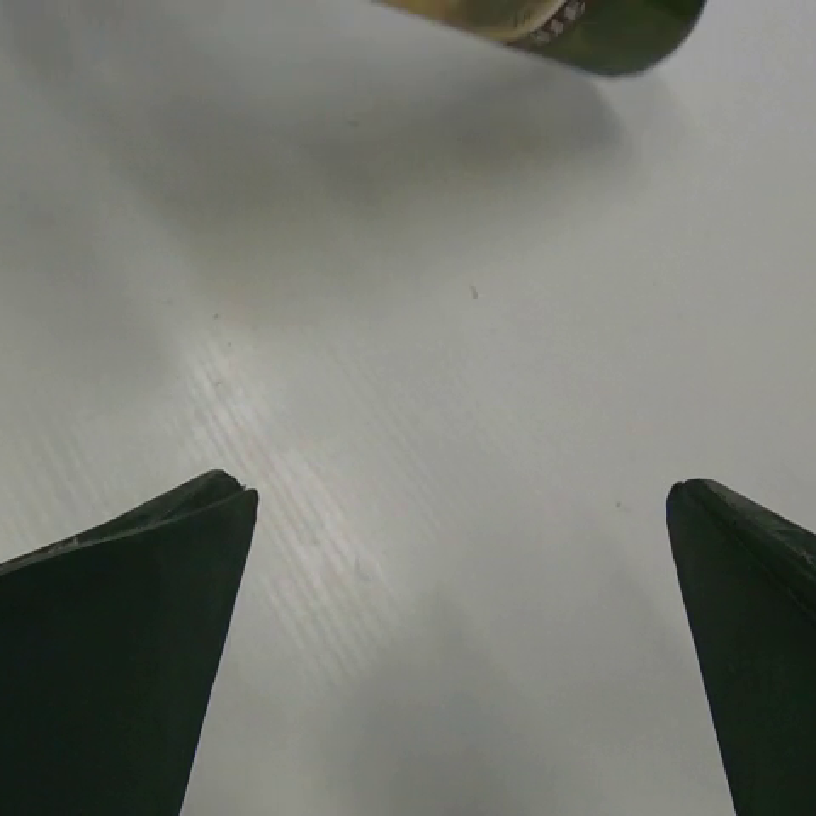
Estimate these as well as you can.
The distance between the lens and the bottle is 0.276 metres.
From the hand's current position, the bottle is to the right.
